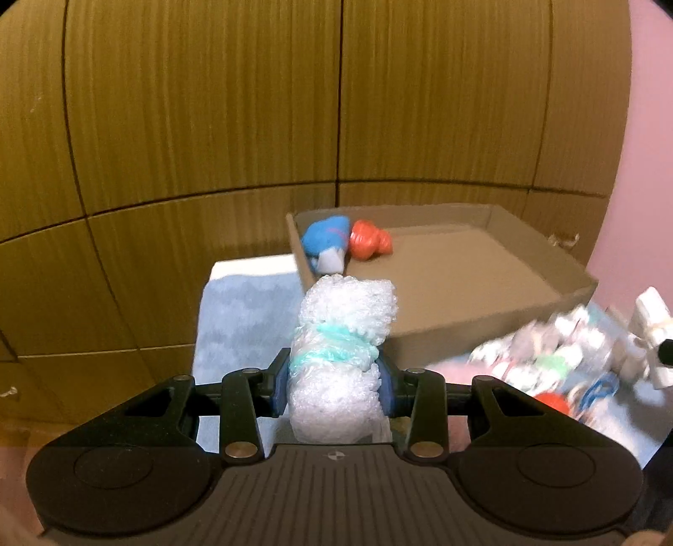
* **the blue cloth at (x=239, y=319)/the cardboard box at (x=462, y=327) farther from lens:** the blue cloth
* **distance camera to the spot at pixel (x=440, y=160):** 365 mm
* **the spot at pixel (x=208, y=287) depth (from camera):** 333 mm
